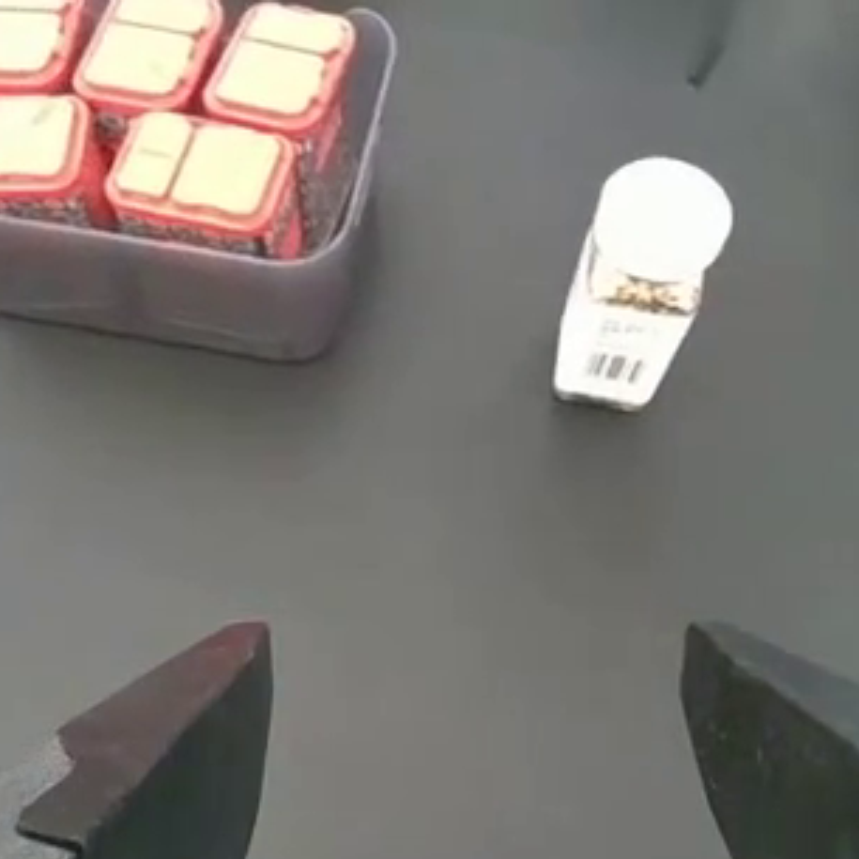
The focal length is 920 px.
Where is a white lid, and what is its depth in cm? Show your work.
Pixel: (666, 207)
Endpoints: (595, 219), (730, 219)
Apparent size = 730 - 595 = 135 px
Physical size: about 4.5 cm
Depth = focal length * physical size / apparent size = 920 * 4.5 / 135 = 30.7 cm
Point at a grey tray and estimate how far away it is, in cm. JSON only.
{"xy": [176, 294], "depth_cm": 37.4}
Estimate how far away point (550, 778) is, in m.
0.35
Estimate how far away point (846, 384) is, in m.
0.41
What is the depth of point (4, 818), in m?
0.06
